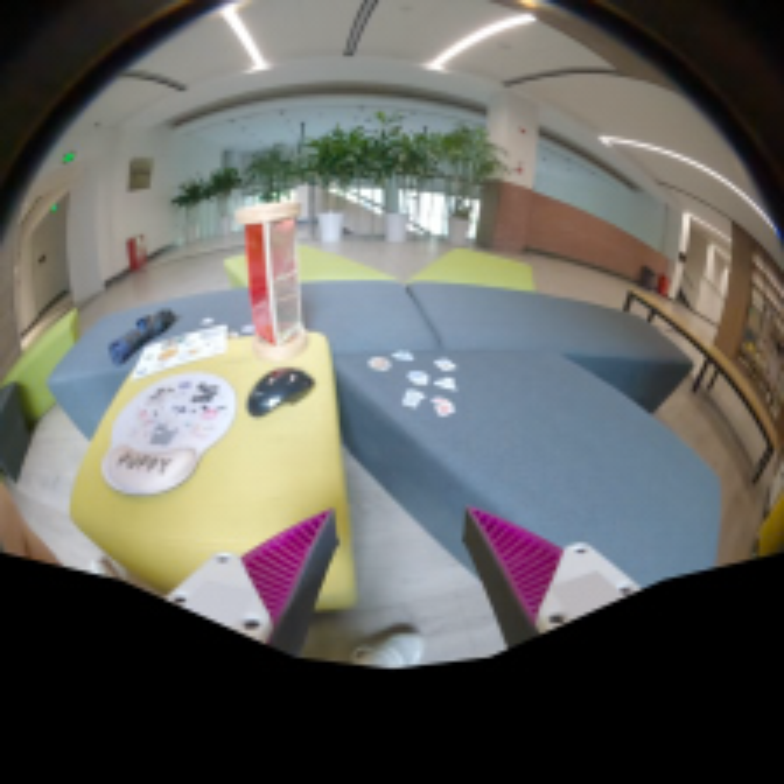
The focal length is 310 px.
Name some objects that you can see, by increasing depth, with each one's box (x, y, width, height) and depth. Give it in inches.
black computer mouse: [248, 368, 67, 48], 15.2 in
blue upholstered bench: [336, 350, 385, 234], 15.8 in
red hourglass display stand: [234, 203, 74, 157], 15.9 in
small white card: [402, 388, 22, 22], 19.3 in
blue upholstered bench: [410, 284, 283, 129], 29.7 in
green ottoman: [224, 245, 172, 42], 43.8 in
green ottoman: [410, 248, 126, 42], 49.1 in
green potted plant: [301, 126, 67, 116], 112.6 in
green potted plant: [438, 126, 70, 119], 123.9 in
green potted plant: [172, 175, 38, 67], 163.3 in
green potted plant: [206, 168, 36, 66], 168.2 in

